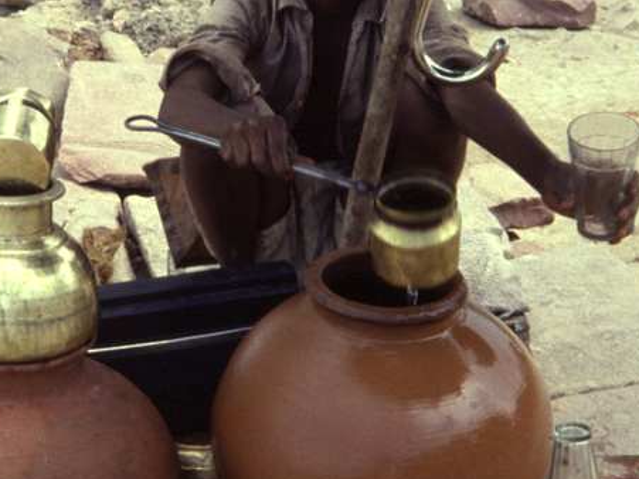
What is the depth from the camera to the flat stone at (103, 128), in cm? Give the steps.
Edge pixels: (117, 62), (117, 188)
Physical size across the line of sight ≈ 30.4 cm
Size in the image = 188 - 62 = 126 px
Focal length ≈ 1400 px
Depth = focal length * physical size / size in the image = 1400 * 30.4 / 126 = 337.8 cm
